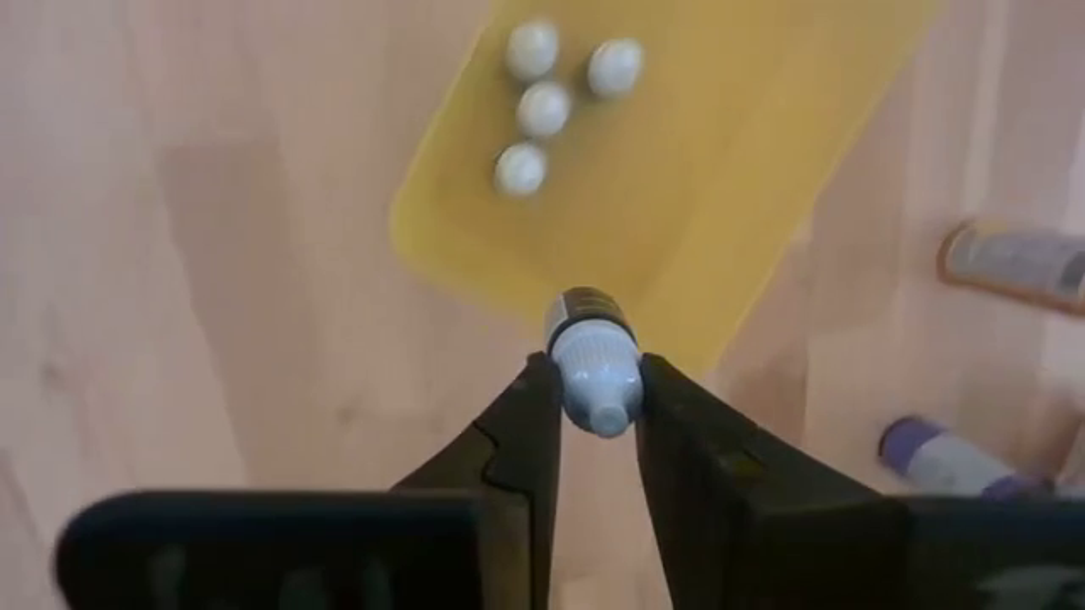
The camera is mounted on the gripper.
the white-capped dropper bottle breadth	0.015 metres
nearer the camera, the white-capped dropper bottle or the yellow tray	The white-capped dropper bottle
